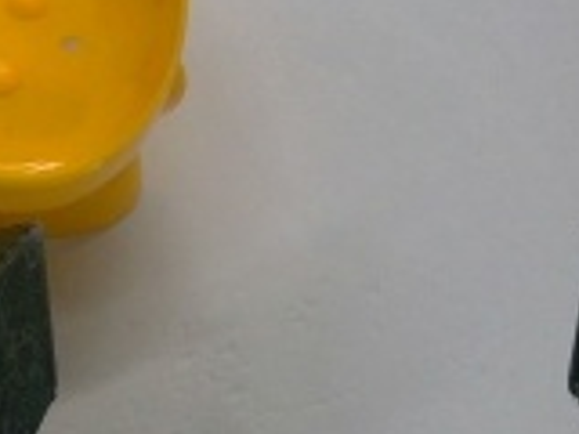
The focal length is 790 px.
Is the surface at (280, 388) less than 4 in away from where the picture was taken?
No.

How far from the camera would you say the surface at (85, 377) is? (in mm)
150

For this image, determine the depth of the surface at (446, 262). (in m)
0.189

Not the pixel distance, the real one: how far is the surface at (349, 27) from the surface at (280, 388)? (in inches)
4.4

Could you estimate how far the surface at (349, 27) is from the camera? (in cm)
22.5

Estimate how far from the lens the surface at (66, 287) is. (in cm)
16.0

